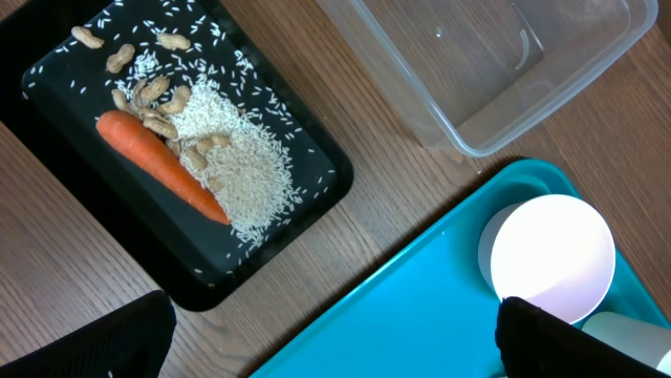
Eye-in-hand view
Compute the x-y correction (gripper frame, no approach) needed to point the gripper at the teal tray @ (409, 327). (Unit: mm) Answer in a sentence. I'd say 72 mm to the right and 198 mm down.
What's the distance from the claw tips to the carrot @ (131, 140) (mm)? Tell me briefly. Around 260 mm to the carrot.
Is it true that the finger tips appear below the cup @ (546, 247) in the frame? Yes.
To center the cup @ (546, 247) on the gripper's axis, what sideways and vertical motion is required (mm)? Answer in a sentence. To line the gripper up with the cup @ (546, 247) in its own frame, it should move 207 mm to the right and 125 mm down.
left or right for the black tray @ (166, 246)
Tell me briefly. Left, that's it.
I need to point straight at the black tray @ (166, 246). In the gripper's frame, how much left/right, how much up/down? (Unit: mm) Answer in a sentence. In the gripper's own frame, pointing the fingers straight at the black tray @ (166, 246) calls for a shift of 155 mm to the left and 110 mm down.
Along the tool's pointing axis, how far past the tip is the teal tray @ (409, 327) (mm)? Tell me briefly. 172 mm or so.
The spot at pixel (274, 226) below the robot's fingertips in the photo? No.
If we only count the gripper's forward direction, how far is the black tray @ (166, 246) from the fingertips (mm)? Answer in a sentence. That'd be 184 mm.
